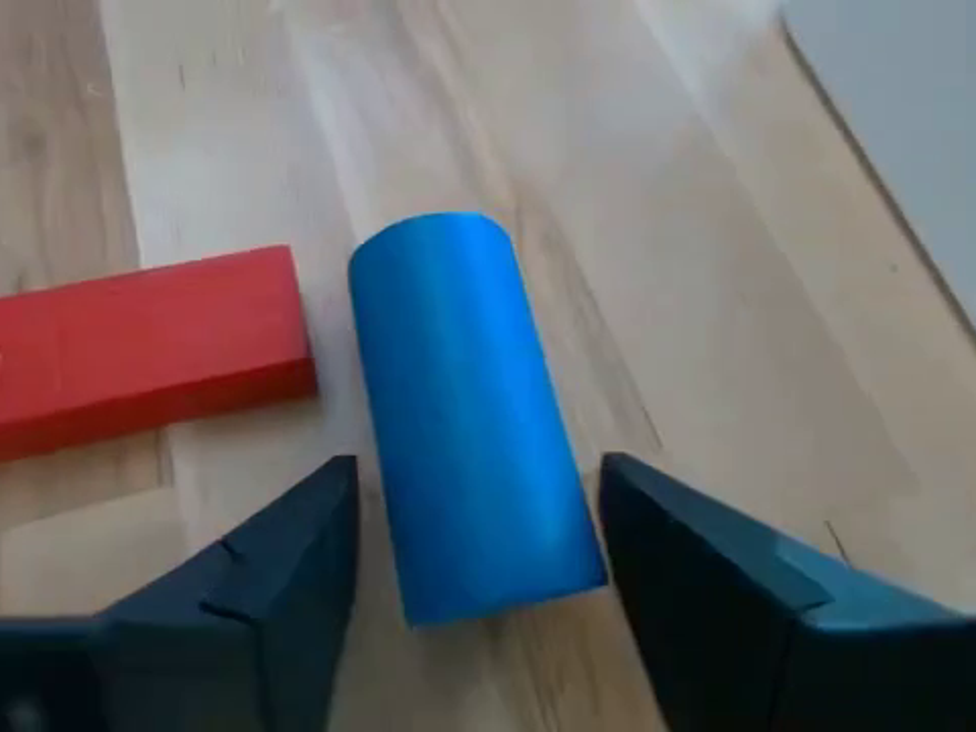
Verify: width of the blue cylinder at (486, 511) > 0.04 metres?
(A) Yes
(B) No
B
How far would I have to move to get from the blue cylinder at (486, 511) to the red bar at (27, 375) in a straight line?
(A) 0.080 metres
(B) 0.130 metres
A
The length of the blue cylinder at (486, 511) is what?
(A) 0.062 metres
(B) 0.035 metres
A
Please report the distance between the lens and the red bar at (27, 375).
(A) 0.110 metres
(B) 0.075 metres
(C) 0.162 metres
A
